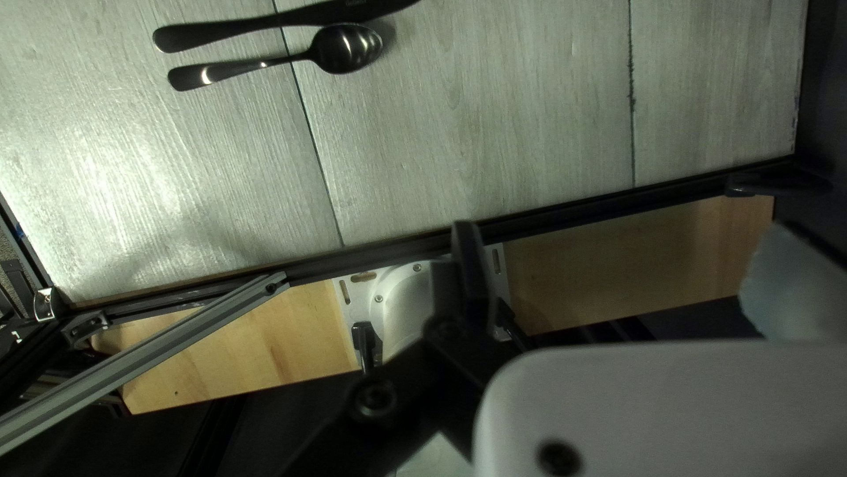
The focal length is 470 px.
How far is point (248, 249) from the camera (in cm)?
49.6
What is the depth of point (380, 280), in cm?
51.4
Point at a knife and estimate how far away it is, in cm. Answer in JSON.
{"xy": [174, 37], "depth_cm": 41.1}
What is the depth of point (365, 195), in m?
0.48
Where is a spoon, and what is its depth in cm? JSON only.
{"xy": [345, 48], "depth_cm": 40.1}
